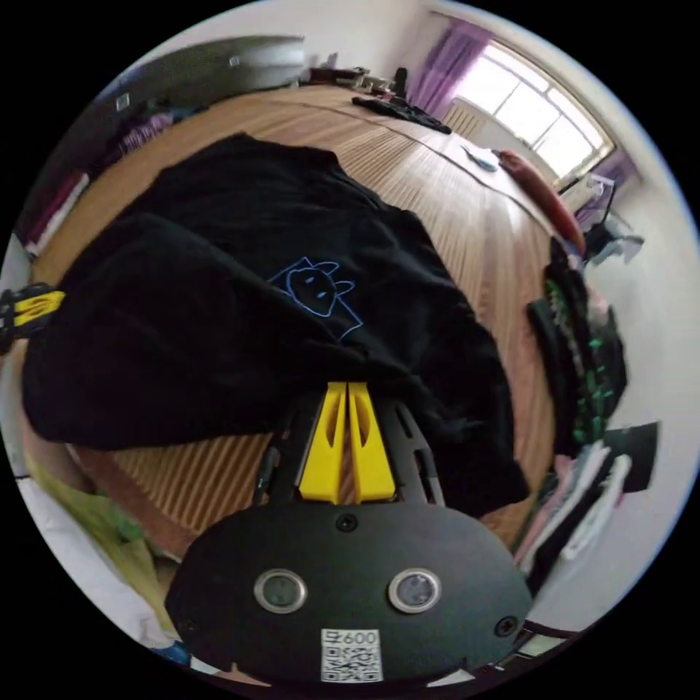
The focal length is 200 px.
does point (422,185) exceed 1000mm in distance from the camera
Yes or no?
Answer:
no
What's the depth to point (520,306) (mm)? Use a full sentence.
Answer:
The depth of point (520,306) is 366mm.
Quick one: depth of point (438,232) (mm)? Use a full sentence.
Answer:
Relative to the camera, point (438,232) sits at a depth of 378mm.
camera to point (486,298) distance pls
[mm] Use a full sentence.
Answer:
Point (486,298) sits 354mm from the camera.
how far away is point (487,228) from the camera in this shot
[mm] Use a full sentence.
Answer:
The distance between the camera and point (487,228) comes out to 434mm.
